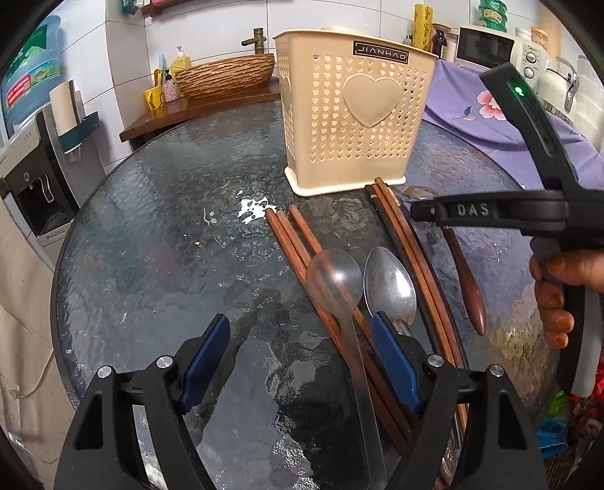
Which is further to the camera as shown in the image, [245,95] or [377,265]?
[245,95]

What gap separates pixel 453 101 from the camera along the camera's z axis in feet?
1.934

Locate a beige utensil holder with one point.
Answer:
(351,124)

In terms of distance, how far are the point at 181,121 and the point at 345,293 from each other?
788mm

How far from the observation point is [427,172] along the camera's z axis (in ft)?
0.884

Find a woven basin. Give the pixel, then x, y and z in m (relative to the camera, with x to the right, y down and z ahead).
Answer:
(227, 75), at (-0.239, -0.572, 0.552)

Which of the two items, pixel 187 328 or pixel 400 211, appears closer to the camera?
pixel 187 328

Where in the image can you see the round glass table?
(159, 241)

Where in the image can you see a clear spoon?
(334, 279)

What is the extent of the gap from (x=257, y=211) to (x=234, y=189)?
51mm

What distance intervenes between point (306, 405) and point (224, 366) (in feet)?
0.174

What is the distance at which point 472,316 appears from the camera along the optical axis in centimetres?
12.8

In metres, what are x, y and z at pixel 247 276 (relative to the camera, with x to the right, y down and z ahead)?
(-0.039, 0.017, 0.163)

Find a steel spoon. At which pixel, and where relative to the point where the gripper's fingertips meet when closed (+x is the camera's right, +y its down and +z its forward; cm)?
(389, 283), offset (5.4, -1.7, 0.4)

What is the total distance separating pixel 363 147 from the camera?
0.642 feet

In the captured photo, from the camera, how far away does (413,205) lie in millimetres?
188

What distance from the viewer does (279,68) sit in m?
0.161

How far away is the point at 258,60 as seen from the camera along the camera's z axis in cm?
56.1

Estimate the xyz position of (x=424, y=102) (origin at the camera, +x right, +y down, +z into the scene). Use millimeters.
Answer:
(119, -146, 164)

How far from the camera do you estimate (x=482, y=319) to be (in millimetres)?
121

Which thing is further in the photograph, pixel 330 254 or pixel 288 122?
pixel 288 122

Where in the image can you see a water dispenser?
(34, 162)
